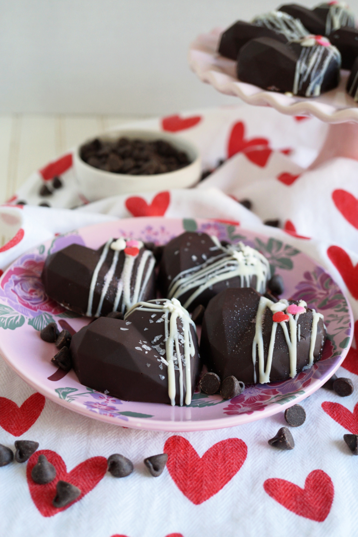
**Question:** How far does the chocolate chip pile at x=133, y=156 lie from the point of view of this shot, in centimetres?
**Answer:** 56.9cm.

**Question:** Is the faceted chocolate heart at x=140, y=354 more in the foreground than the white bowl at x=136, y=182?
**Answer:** Yep.

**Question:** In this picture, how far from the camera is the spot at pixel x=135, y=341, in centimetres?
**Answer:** 38.8cm.

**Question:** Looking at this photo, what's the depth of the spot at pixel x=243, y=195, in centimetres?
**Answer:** 57.9cm.

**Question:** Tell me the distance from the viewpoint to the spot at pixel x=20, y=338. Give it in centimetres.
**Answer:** 40.4cm.

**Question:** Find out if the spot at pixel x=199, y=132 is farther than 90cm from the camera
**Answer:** Nope.

